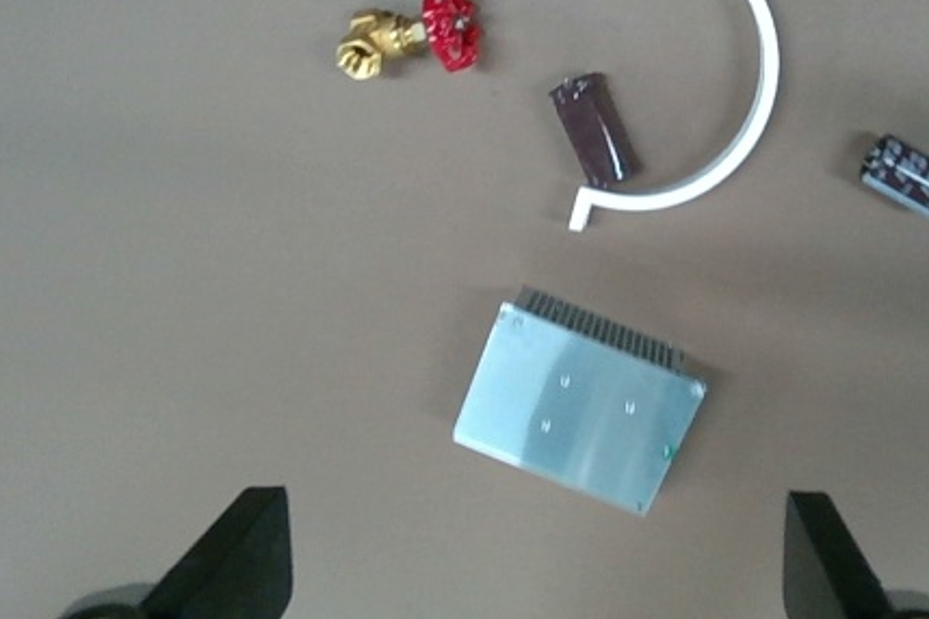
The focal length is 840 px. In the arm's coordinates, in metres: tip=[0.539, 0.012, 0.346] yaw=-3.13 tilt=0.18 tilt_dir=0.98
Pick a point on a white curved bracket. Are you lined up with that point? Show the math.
White curved bracket: at (685, 189)
Going straight down, the gripper lands at: (632, 185)
Gap right in the image ≈ 0.031 m
Gap up in the image ≈ 0.002 m
Image right, in the arm's axes = (cos(yaw), sin(yaw)) = (cos(-3.13), sin(-3.13)) = (-1.000, -0.012)
Image up, in the arm's axes = (-sin(yaw), cos(yaw)) = (0.012, -1.000)
Move = gap right * image right + gap up * image up = 0.031 * (-1.000, -0.012) + 0.002 * (0.012, -1.000) = (-0.031, -0.002) m
New position = tip + move = (0.539, 0.012) + (-0.031, -0.002) = (0.508, 0.010) m
Length of the move = sqrt((-0.031)^2 + (-0.002)^2) = 0.031 m
Lined up (within 0.02 m)? 0.031 >= 0.02, so no
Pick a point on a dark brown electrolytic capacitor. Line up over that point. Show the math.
Dark brown electrolytic capacitor: at (594, 128)
Going straight down, the gripper lands at: (632, 185)
Gap right in the image ≈ -0.021 m
Gap up in the image ≈ 0.036 m
Image right, in the arm's axes = (cos(yaw), sin(yaw)) = (cos(-3.13), sin(-3.13)) = (-1.000, -0.012)
Image up, in the arm's axes = (-sin(yaw), cos(yaw)) = (0.012, -1.000)
Move = gap right * image right + gap up * image up = -0.021 * (-1.000, -0.012) + 0.036 * (0.012, -1.000) = (0.021, -0.036) m
New position = tip + move = (0.539, 0.012) + (0.021, -0.036) = (0.560, -0.024) m
Length of the move = sqrt(0.021^2 + (-0.036)^2) = 0.042 m
Lined up to begin with (within 0.02 m)? 0.042 >= 0.02, so no
